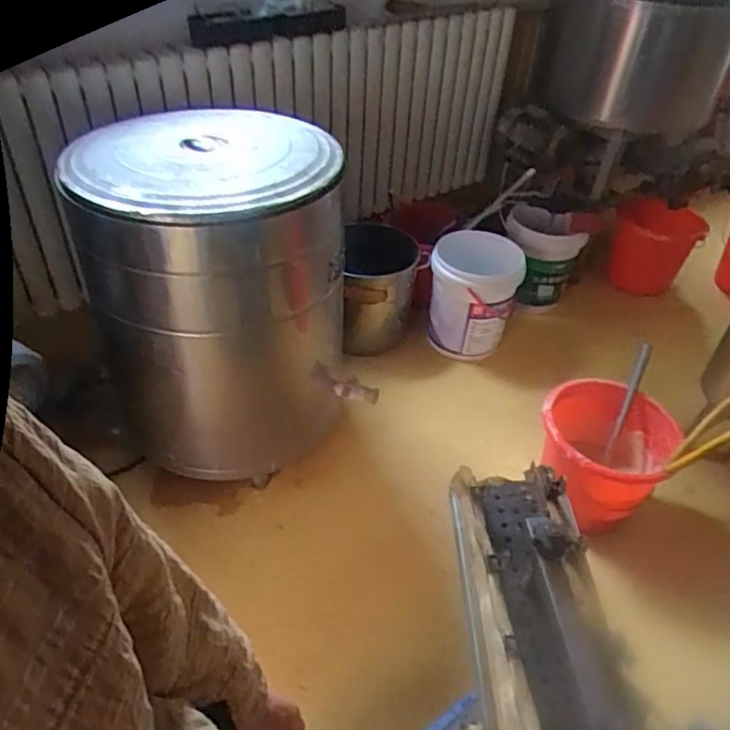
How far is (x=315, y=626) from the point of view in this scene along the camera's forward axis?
1.39 meters

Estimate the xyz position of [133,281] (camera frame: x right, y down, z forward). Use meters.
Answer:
(-0.474, -0.172, 1.258)

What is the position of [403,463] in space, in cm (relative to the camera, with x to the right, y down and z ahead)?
(10.3, 26.6, 166.3)

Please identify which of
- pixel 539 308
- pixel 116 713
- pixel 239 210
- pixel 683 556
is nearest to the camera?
pixel 116 713

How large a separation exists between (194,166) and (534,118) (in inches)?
38.49

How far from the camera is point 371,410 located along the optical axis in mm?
1721

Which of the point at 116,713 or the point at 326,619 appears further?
the point at 326,619

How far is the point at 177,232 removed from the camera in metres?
1.13

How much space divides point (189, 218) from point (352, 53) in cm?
78.2

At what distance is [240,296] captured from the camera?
1298mm

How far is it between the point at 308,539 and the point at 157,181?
35.19 inches

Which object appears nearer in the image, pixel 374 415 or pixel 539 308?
pixel 374 415

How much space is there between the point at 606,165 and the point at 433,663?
157.3 cm

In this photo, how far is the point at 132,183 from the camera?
3.915 ft

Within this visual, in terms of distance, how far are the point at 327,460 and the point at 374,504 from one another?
0.564 ft

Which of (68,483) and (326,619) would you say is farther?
(326,619)

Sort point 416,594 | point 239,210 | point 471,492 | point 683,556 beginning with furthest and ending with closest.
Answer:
1. point 683,556
2. point 416,594
3. point 239,210
4. point 471,492

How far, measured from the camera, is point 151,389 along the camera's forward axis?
1432 mm

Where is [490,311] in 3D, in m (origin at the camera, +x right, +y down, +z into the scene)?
(0.375, -0.162, 1.840)

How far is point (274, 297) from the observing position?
4.395 feet

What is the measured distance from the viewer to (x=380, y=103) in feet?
5.59

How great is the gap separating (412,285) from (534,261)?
45.6 centimetres

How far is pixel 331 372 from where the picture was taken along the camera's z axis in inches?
61.64
